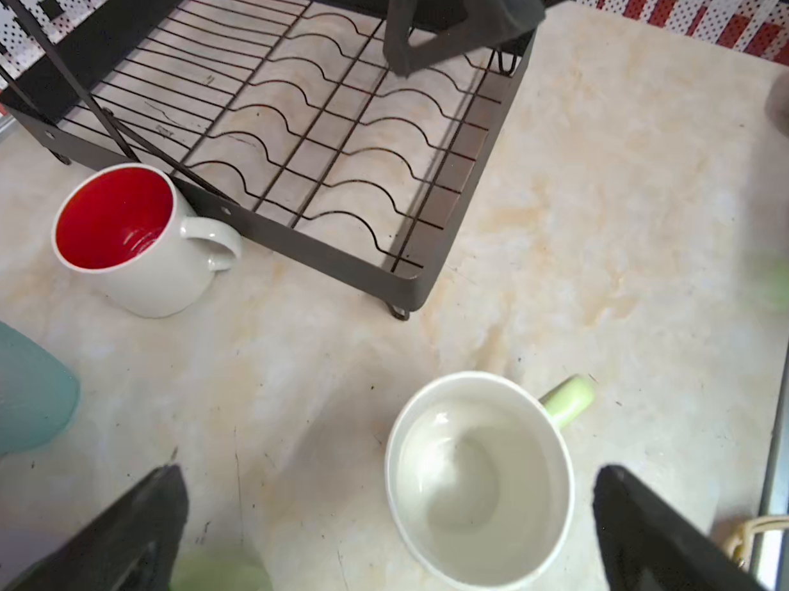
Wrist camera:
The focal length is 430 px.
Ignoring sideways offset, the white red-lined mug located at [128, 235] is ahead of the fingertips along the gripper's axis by 25 centimeters.
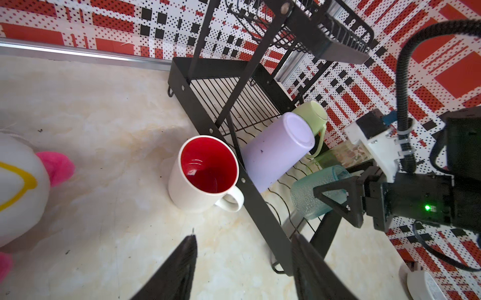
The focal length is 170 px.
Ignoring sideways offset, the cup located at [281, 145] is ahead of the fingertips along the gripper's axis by 15 centimeters.
